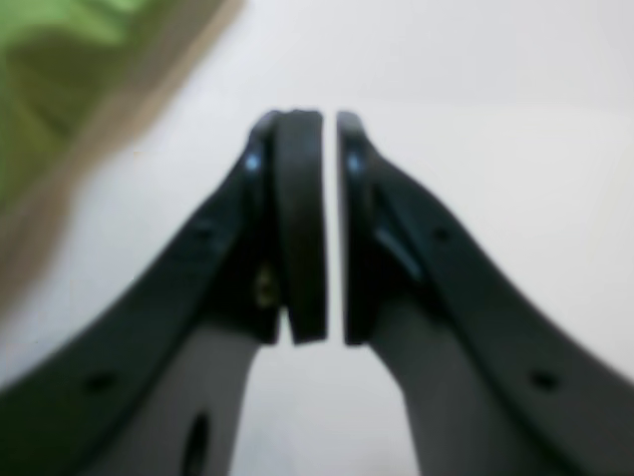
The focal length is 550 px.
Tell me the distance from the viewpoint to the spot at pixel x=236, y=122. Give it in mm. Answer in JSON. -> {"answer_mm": 196}
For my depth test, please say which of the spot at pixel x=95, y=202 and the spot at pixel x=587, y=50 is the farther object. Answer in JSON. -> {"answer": "spot at pixel x=587, y=50"}
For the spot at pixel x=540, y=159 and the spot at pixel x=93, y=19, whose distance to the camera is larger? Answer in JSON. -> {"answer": "spot at pixel x=540, y=159"}
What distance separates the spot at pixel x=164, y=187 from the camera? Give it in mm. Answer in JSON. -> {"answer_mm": 190}
